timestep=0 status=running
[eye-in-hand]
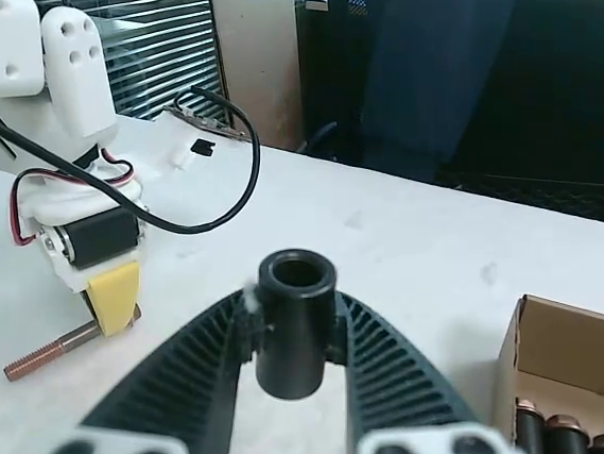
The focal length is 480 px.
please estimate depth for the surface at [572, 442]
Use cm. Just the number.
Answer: 21.4
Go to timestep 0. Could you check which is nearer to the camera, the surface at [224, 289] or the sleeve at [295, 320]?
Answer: sleeve at [295, 320]
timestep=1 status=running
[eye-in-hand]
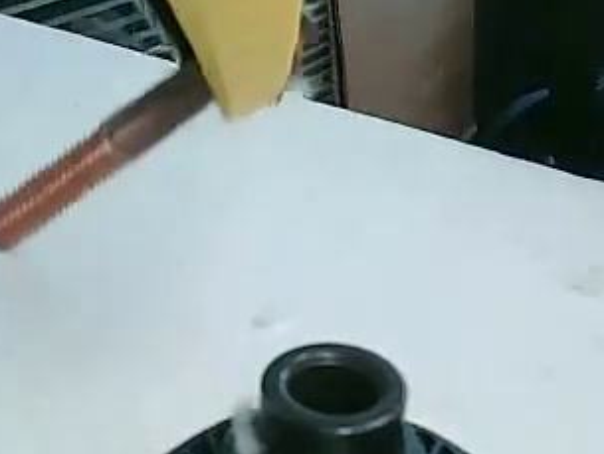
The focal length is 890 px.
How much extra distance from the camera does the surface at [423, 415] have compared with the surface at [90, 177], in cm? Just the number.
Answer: 14.0
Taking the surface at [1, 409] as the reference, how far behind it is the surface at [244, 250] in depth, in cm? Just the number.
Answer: 9.3
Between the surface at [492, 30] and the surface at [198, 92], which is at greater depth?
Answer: surface at [492, 30]
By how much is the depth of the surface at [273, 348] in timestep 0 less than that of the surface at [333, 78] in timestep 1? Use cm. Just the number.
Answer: 102.8
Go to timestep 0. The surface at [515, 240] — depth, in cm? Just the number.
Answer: 38.4
